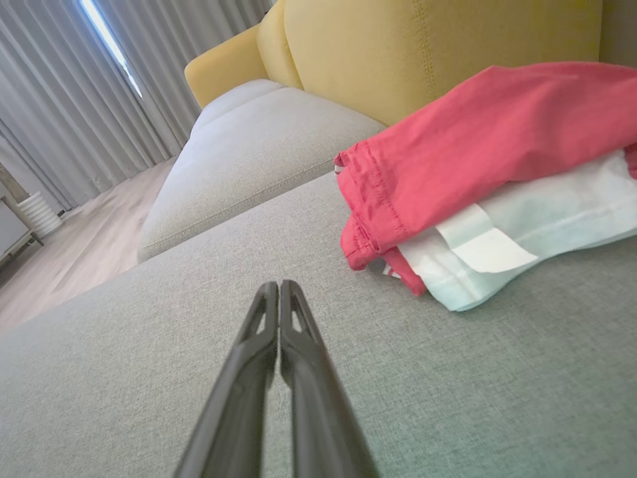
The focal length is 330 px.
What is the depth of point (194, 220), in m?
0.605
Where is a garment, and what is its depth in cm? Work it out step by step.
Position in the image: (563, 213)
Edges: (513, 183), (546, 259)
Size in pixels = √((546 − 513)² + (259 − 183)²) = 83 px
Real size ≈ 4.5 cm
Distance = focal length × real size / size in pixels = 330 × 4.5 / 83 = 17.9 cm
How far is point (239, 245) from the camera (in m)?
0.334
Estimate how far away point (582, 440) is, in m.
0.117
